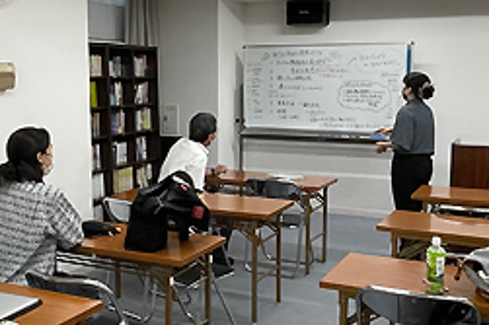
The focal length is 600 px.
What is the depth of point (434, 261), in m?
2.537
